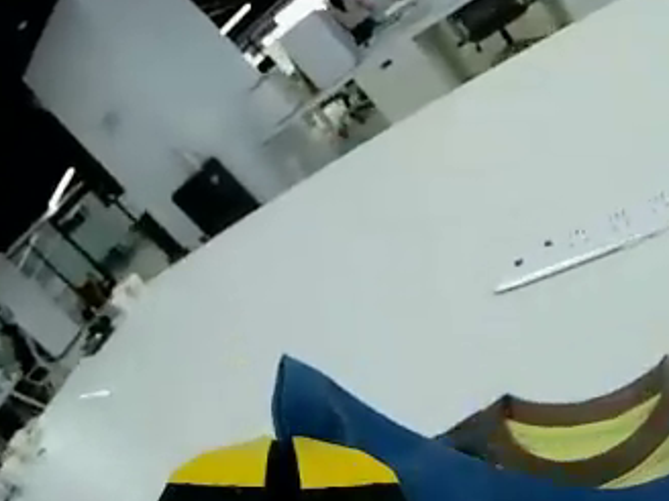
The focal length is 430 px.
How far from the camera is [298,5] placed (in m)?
4.444

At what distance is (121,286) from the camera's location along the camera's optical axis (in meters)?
1.455

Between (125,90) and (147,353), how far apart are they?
235.6 centimetres

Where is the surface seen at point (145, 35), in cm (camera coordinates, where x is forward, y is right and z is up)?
(254.7, -128.0, 152.4)

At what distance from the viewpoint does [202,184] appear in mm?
2608

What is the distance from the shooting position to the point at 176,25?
2.798 meters

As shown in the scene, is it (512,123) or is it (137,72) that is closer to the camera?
(512,123)

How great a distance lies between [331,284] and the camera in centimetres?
59.2

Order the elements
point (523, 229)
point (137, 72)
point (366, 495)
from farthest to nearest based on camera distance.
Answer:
point (137, 72) → point (523, 229) → point (366, 495)

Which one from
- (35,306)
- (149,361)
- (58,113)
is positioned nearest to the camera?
(149,361)

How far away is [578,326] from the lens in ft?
0.920

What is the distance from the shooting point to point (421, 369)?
36.3 cm

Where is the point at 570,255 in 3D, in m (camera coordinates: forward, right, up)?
(0.334, 0.205, -0.004)

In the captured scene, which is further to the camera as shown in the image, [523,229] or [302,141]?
[302,141]

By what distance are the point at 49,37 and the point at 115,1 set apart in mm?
573

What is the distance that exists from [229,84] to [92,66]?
1.032 metres

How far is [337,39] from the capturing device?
2.151m

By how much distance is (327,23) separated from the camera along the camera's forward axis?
2143mm

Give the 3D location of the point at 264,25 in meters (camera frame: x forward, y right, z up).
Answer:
(5.483, -0.923, 3.206)

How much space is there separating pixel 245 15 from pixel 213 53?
3177 mm

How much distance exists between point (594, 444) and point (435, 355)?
0.585ft

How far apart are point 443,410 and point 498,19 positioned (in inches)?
120.68

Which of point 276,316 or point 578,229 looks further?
point 276,316
